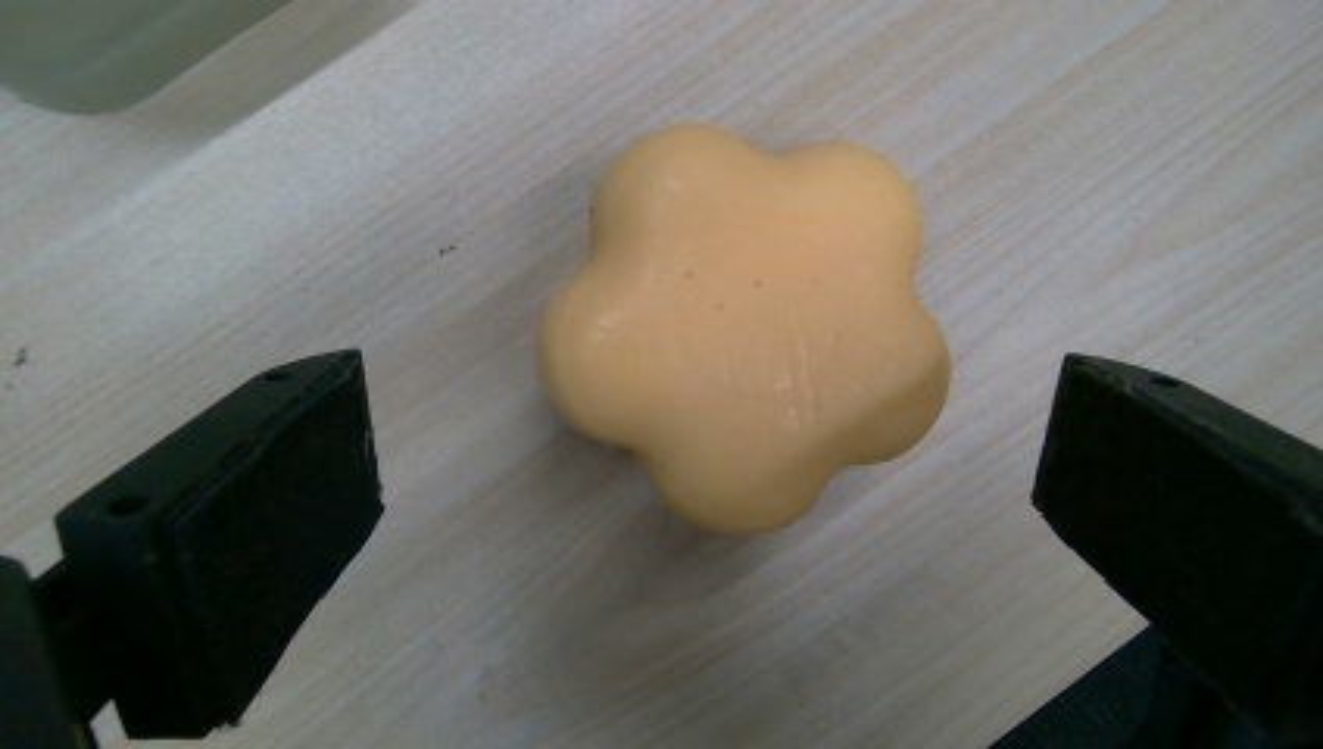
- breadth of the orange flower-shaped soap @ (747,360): 6.1 cm.
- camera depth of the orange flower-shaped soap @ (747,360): 9.9 cm.
